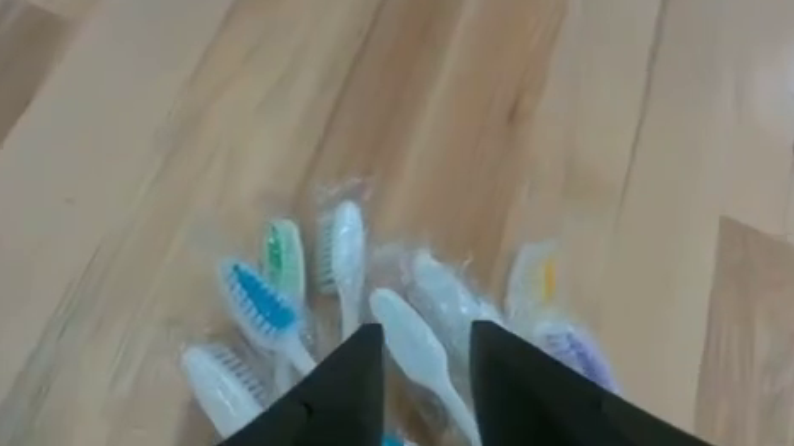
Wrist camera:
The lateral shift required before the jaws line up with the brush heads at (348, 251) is 21 millimetres left.
